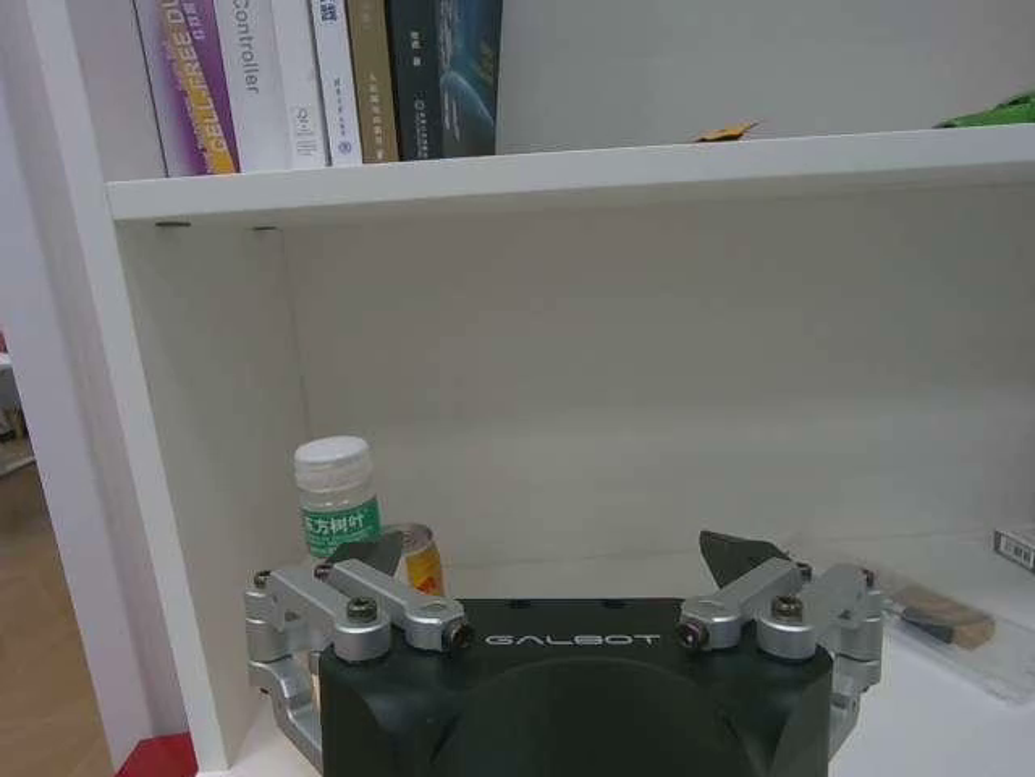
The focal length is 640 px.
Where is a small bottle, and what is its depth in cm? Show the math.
Location: (332, 465)
Opposite edges: (301, 501), (375, 490)
Span in pixels = sqrt((375 - 301)^2 + (501 - 490)^2) = 75 px
Real span: about 3.8 cm
Distance from the camera = focal length * real span / span in pixels = 640 * 3.8 / 75 = 32.4 cm
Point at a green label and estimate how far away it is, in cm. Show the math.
Location: (353, 525)
Opposite edges: (305, 535), (379, 522)
Span in pixels = sqrt((379 - 305)^2 + (535 - 522)^2) = 75 px
Real span: about 3.8 cm
Distance from the camera = focal length * real span / span in pixels = 640 * 3.8 / 75 = 32.4 cm
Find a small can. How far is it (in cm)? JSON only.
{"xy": [422, 562], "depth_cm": 45.7}
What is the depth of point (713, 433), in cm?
59.0
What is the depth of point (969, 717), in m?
0.393
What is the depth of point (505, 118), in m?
0.525
